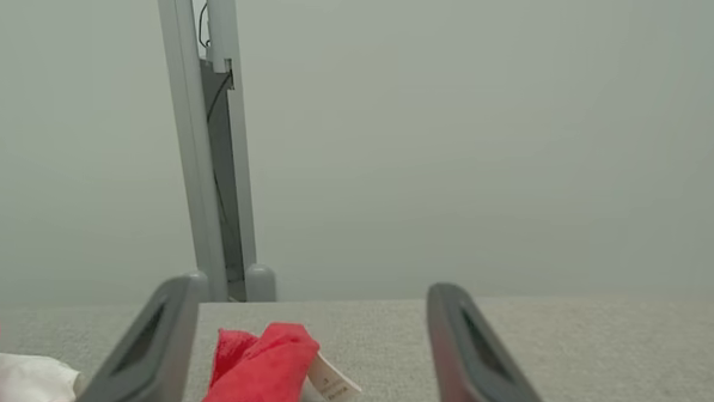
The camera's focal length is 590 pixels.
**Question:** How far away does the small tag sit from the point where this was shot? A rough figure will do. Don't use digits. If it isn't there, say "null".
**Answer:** eleven inches

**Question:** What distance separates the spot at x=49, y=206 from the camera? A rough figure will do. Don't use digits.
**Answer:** twenty-eight inches

